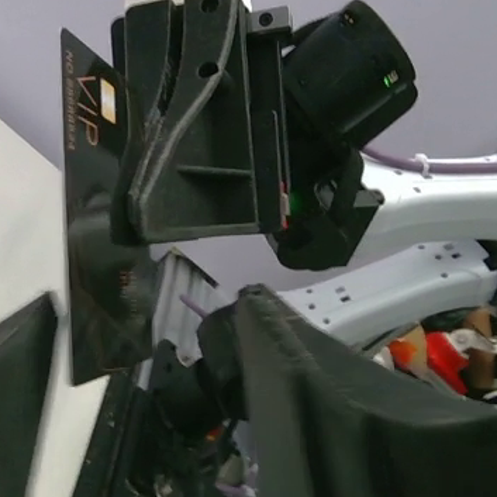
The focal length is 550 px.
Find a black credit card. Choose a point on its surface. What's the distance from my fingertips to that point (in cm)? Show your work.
Where the fingertips would meet: pixel (144, 297), depth ≈ 14.9 cm
Black credit card: pixel (110, 276), depth ≈ 14.4 cm
Forward = object depth - fingertip depth = 14.4 - 14.9 = -0.5 cm
Right of the fingertips ≈ -0.9 cm
Down from the fingertips ≈ -0.6 cm
Distance = sqrt(forward^2 + right^2 + down^2) = sqrt((-0.5)^2 + (-0.9)^2 + (-0.6)^2) = 1.2 cm
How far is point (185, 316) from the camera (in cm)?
71.2
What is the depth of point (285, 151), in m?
0.23
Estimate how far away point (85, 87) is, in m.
0.14
